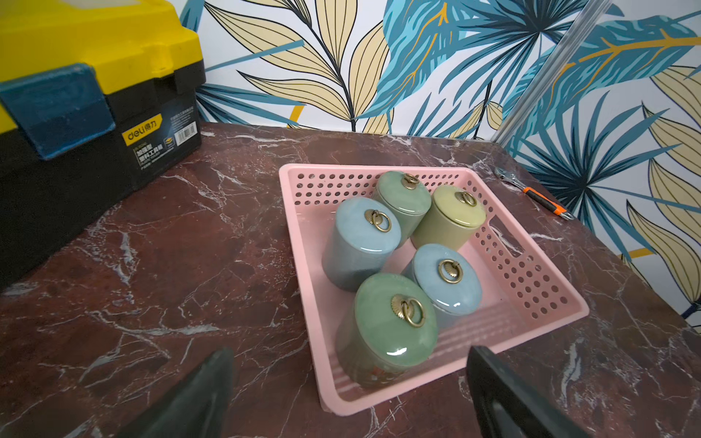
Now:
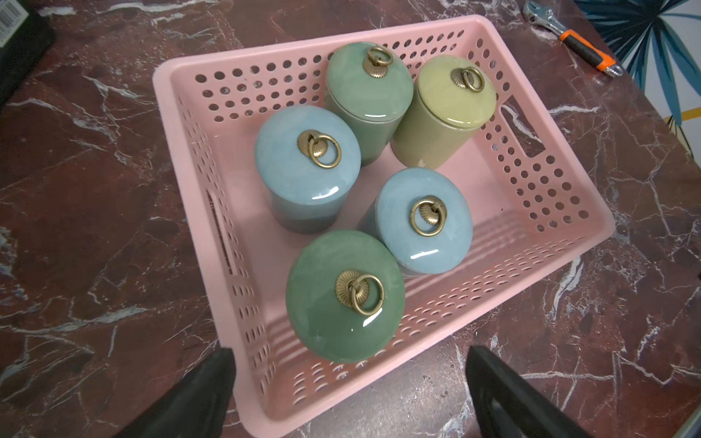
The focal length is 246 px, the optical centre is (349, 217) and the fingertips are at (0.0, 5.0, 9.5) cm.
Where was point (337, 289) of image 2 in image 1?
[392, 304]
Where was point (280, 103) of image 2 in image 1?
[339, 199]
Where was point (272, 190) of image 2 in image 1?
[346, 241]
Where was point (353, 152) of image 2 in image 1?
[397, 227]
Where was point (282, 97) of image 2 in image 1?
[341, 196]
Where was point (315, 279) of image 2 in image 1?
[375, 297]
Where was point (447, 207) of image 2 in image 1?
[462, 268]
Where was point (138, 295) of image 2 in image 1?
[215, 316]
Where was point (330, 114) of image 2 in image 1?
[382, 204]
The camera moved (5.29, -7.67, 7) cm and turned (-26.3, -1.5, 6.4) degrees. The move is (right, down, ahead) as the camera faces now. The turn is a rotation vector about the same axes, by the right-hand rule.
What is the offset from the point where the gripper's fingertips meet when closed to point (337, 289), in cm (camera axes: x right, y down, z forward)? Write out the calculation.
Match in image 1: (392, 304)
Lens distortion: small
With the camera's turn undone = (392, 304) rotated by (26.3, 1.5, -6.4) degrees = (399, 182)
Parallax in y = 182 - 289 = -107 px
Pixels from centre = 182 - 217 = -35 px
Depth = (focal length * move down - pixels from centre * move ahead) / parallax = (246 * (-7.67) - (-35) * 7) / (-107) = (-1886.82 - (-245)) / (-107) = -1641.82 / (-107) = 15.3 cm
Right of the camera ~ -0.8 cm
Down from the camera ~ 4.2 cm
Offset = (right, down, depth) - fingertips = (-0.8, 4.2, 15.3) - (0.0, 5.0, 9.5) = (-0.8, -0.8, 5.8) cm
Between the fingers? no
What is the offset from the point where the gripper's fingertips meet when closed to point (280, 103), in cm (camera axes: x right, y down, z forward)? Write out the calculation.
Match in image 1: (339, 199)
Lens distortion: small
With the camera's turn undone = (339, 199) rotated by (26.3, 1.5, -6.4) degrees = (335, 74)
Parallax in x = 335 - 280 = 55 px
Pixels from centre = 335 - 349 = -14 px
Depth = (focal length * move right - pixels from centre * move ahead) / parallax = (246 * 5.29 - (-14) * 7) / 55 = (1301.34 - (-98)) / 55 = 1399.34 / 55 = 25.4 cm
Right of the camera ~ -7.2 cm
Down from the camera ~ -11.1 cm
Offset = (right, down, depth) - fingertips = (-7.2, -11.1, 25.4) - (0.0, 5.0, 9.5) = (-7.2, -16.1, 15.9) cm
Between the fingers? no
